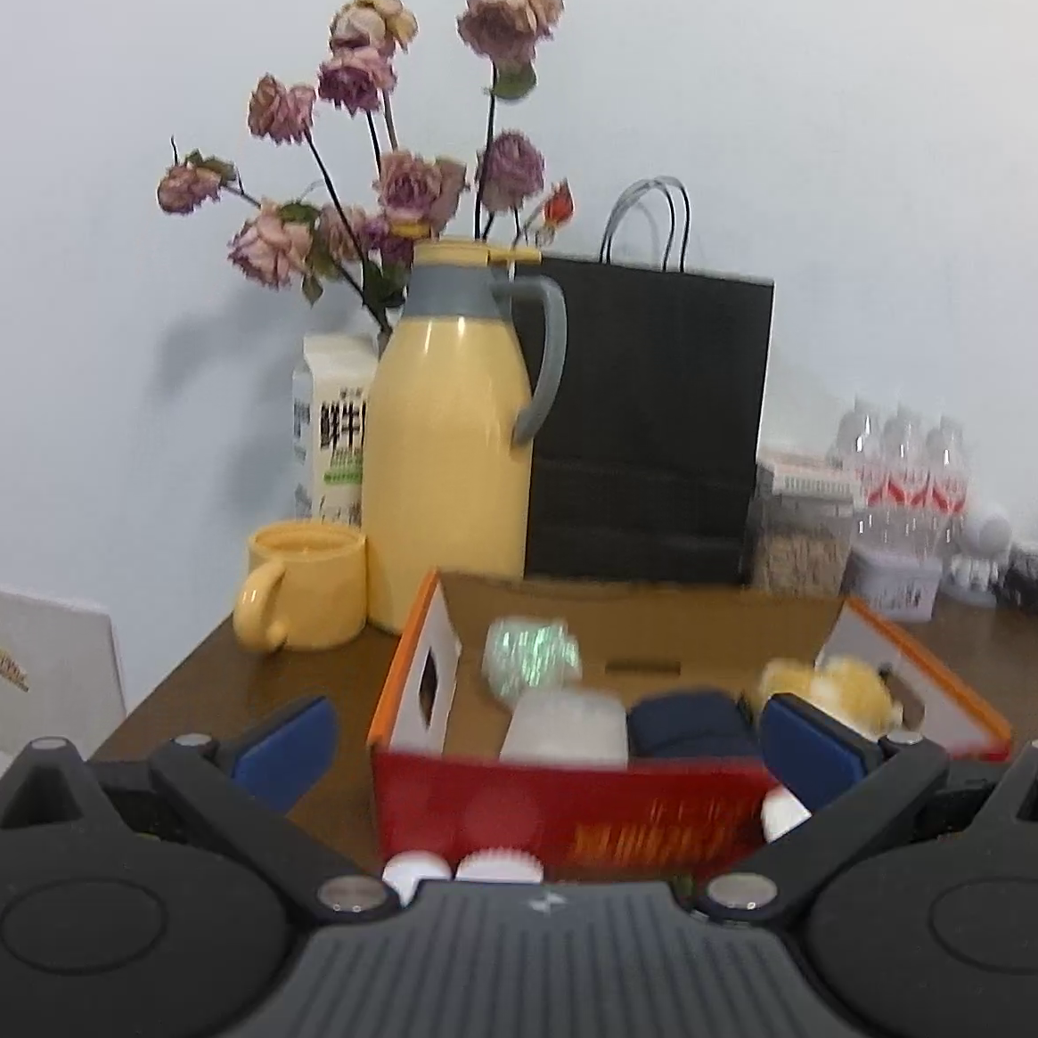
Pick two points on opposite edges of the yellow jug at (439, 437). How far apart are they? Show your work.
Real size ~ 13.1 cm
Edges: (366, 428), (531, 450)
Size in the image = sqrt((531 - 366)**2 + (450 - 428)**2) = 166 px
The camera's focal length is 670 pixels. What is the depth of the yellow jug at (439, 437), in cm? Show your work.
Distance from the camera = focal length * real size / size in the image = 670 * 13.1 / 166 = 52.9 cm
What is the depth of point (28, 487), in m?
0.761
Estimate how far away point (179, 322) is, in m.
0.708
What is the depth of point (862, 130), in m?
0.642
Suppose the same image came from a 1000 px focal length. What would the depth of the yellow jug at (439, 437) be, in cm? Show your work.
Distance from the camera = focal length * real size / size in the image = 1000 * 13.1 / 166 = 78.9 cm
